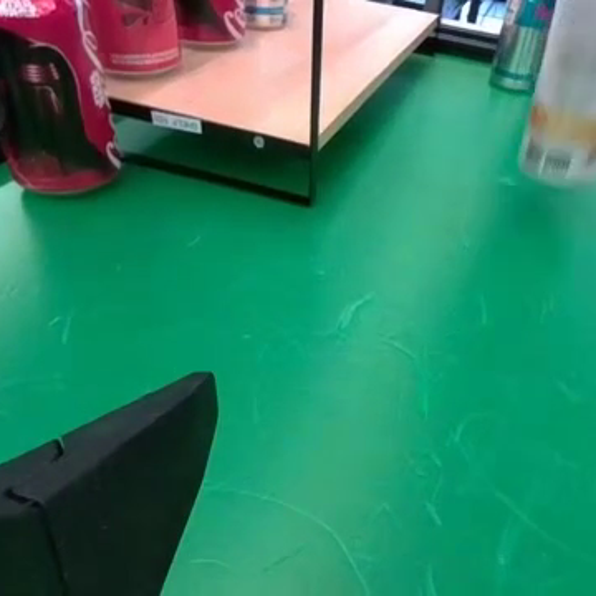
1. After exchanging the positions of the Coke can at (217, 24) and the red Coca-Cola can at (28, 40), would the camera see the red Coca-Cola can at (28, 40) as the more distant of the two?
yes
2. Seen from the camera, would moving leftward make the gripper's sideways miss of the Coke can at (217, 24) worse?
no
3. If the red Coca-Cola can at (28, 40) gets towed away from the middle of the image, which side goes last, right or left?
right
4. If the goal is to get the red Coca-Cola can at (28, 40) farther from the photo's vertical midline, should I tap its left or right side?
right
